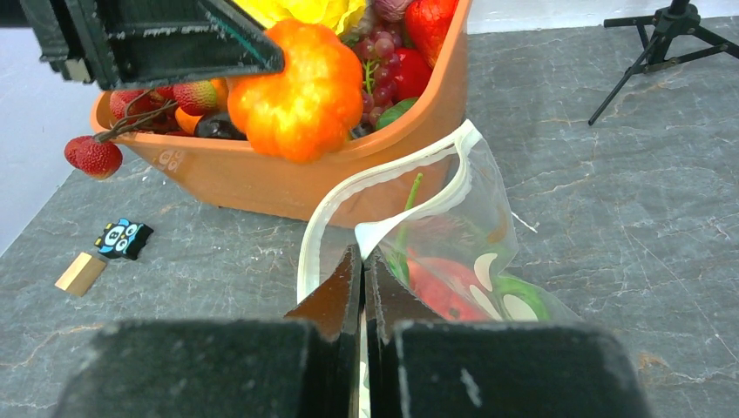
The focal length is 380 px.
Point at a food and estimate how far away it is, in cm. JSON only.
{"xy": [296, 106], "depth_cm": 20.4}
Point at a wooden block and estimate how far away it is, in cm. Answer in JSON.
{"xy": [85, 269], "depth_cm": 48.4}
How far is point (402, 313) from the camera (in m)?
0.082
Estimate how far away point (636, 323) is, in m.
0.302
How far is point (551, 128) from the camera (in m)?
0.430
